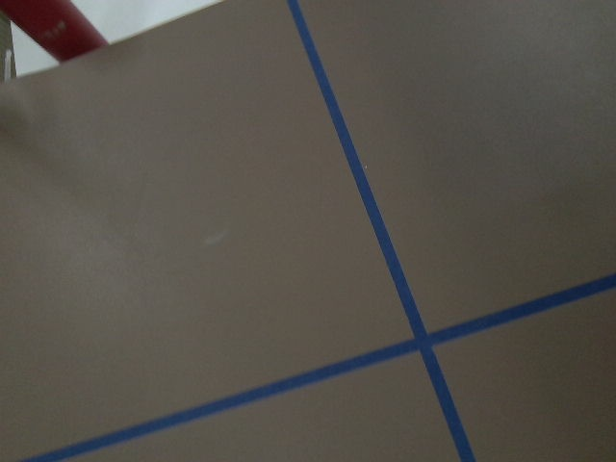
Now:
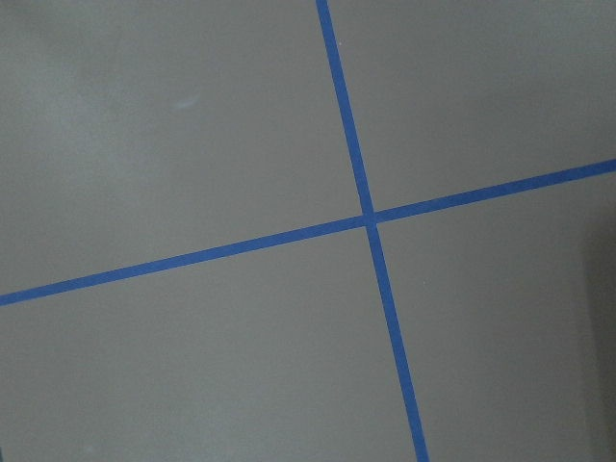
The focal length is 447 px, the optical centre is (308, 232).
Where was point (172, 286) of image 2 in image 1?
[207, 442]
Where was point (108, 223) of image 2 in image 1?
[134, 374]
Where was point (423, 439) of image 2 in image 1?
out of view
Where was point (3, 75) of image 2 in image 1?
[29, 228]
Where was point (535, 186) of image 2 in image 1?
[600, 287]
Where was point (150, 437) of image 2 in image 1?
out of view
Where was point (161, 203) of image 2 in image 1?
[191, 346]
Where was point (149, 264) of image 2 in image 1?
[180, 417]
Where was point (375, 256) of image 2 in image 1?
[437, 385]
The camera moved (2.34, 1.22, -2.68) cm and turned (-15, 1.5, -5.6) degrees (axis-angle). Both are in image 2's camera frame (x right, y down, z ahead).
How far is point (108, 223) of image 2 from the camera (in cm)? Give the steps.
Match in image 1: (134, 374)
Lens distortion: small
Without the rotation = (134, 374) rotated by (15, -1.5, 5.6) degrees = (121, 236)
Disparity in x = 121 − 108 = 13 px
Pixels from centre = 121 − 308 = -187 px
Depth = (focal length × move right − pixels from centre × move ahead) ÷ disparity = (447 × 2.34 − (-187) × (-2.68)) ÷ 13 = (1045.98 − 501.16) ÷ 13 = 544.82 ÷ 13 = 41.9 cm
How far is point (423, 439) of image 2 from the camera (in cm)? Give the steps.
Match in image 1: out of view, so can't triangulate
Estimated depth ≈ 39.1 cm
